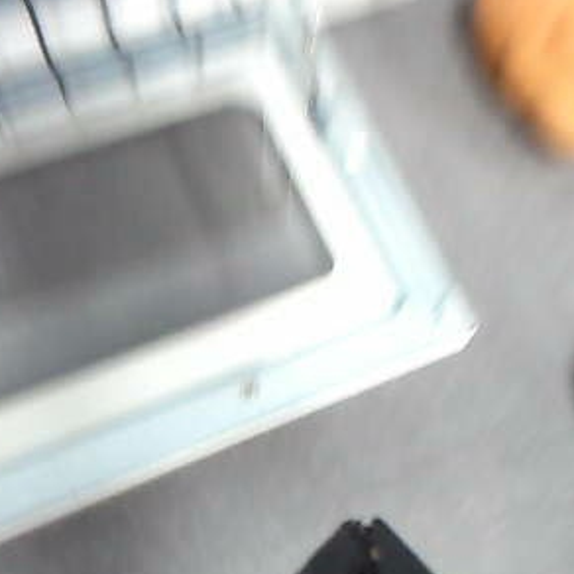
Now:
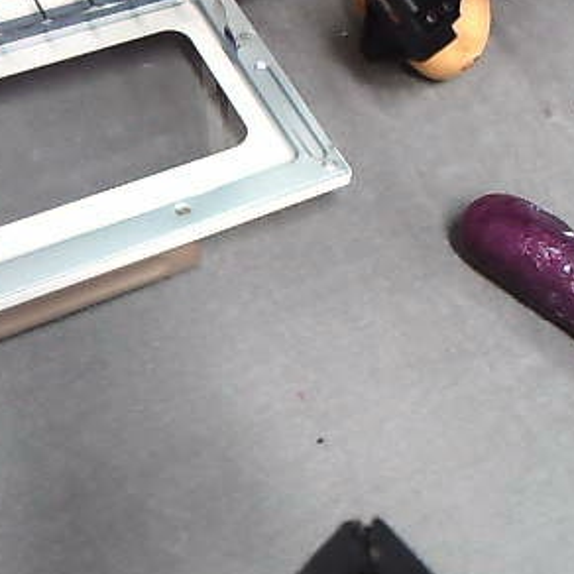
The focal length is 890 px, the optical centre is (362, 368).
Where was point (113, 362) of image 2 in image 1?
[145, 565]
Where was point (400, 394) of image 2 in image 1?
out of view
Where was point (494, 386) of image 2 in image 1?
out of view
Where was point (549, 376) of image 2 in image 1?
out of view
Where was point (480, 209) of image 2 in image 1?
out of view
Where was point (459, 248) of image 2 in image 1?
out of view
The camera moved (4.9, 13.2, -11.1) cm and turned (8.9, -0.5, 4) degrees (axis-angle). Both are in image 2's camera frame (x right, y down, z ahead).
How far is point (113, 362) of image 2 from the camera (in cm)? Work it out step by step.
Match in image 1: (145, 565)
Lens distortion: small
Without the rotation = (145, 565) rotated by (-8.9, 0.5, -4) degrees = (163, 731)
Disparity in y = 731 - 362 = 369 px
Pixels from centre = 731 - 368 = 363 px
Depth = (focal length * move down - pixels from centre * move ahead) / disparity = (890 * 13.2 - 363 * (-11.1)) / 369 = (11748 - (-4029.3)) / 369 = 15777.3 / 369 = 42.8 cm
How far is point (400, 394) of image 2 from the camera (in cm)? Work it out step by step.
Match in image 1: out of view, so can't triangulate
Estimated depth: about 44.0 cm
